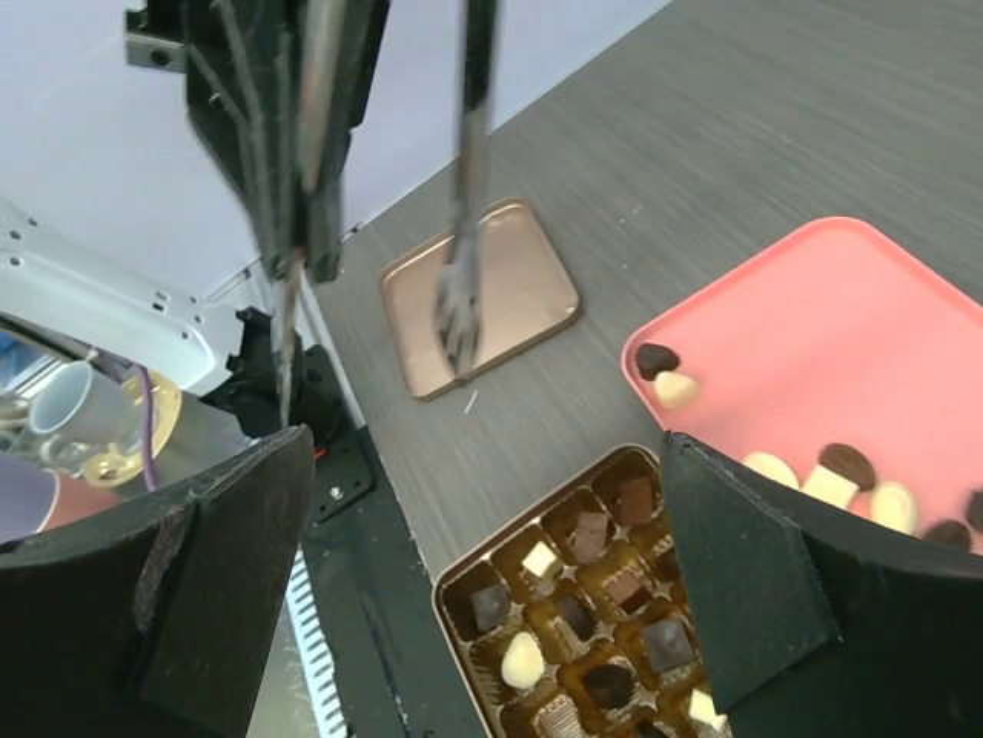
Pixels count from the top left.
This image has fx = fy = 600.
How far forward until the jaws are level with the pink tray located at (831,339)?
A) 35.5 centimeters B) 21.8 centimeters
B) 21.8 centimeters
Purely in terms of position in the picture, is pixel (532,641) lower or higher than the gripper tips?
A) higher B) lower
B) lower
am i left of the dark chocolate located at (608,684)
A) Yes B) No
A) Yes
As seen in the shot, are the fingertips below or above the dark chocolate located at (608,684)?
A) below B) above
B) above
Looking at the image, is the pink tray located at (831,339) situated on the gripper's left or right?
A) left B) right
B) right
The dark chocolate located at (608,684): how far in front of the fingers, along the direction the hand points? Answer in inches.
0.3 inches
